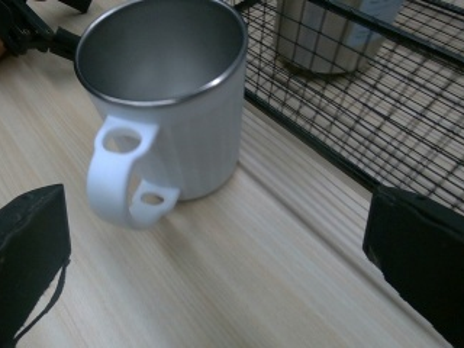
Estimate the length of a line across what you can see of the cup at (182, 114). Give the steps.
Real size ≈ 7.4 cm
Edge pixels: (100, 114), (241, 114)
Size in pixels = 241 − 100 = 141 px
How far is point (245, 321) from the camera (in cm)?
17.7
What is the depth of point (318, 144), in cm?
22.4
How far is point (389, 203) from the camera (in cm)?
7.8
